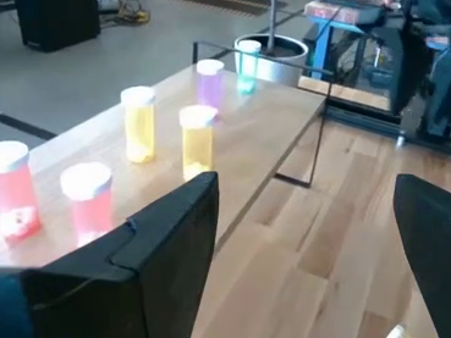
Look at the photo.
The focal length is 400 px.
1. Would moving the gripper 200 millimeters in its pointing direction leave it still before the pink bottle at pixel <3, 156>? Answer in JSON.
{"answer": false}
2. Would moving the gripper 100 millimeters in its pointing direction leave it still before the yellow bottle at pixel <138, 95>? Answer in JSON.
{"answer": true}
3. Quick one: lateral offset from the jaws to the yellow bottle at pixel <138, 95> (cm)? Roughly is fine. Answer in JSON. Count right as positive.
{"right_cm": -13}
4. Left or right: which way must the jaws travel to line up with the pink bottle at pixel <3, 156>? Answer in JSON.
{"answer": "left"}
